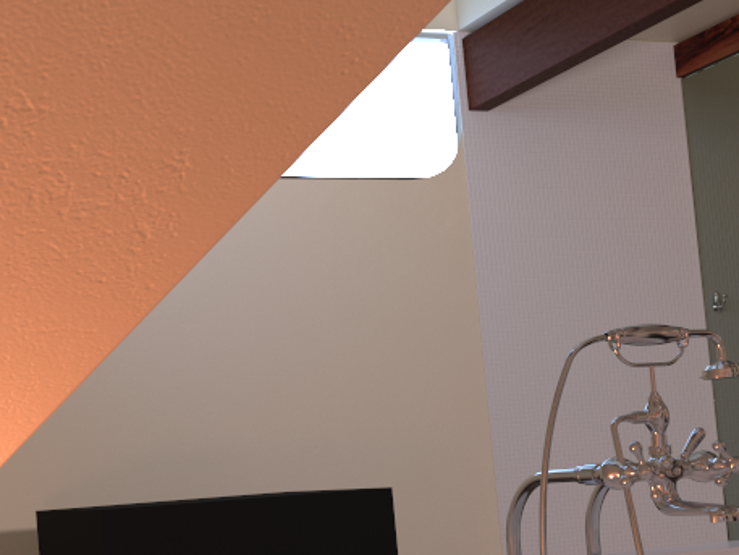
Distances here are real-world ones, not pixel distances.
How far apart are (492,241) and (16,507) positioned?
214 centimetres

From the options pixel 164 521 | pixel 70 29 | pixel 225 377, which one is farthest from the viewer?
pixel 225 377

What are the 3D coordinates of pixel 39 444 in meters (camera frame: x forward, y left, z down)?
(4.80, 1.13, 0.56)

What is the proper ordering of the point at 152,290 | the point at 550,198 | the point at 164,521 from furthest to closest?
1. the point at 550,198
2. the point at 164,521
3. the point at 152,290

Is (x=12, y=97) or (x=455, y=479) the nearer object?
(x=12, y=97)

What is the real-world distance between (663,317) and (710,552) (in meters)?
3.71

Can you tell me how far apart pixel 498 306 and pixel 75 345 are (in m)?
4.52

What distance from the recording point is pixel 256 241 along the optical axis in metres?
5.29

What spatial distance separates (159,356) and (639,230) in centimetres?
215

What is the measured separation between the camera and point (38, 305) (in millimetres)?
1163

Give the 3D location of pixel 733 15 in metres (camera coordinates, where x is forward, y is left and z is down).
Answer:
(6.00, -1.44, -1.03)

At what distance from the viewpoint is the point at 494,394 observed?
5606 millimetres

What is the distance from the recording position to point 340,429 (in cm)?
530

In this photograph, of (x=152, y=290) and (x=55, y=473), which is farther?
(x=55, y=473)

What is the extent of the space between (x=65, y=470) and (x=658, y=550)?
2.86 meters

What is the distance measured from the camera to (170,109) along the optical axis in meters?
1.03

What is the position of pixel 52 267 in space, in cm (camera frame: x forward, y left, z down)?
(113, 25, -1)

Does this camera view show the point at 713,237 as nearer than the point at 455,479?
No

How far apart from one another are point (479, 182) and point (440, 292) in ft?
1.58

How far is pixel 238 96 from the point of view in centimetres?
104

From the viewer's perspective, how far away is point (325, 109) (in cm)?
108

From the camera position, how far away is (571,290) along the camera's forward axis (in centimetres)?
584

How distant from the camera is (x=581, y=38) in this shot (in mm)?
5113
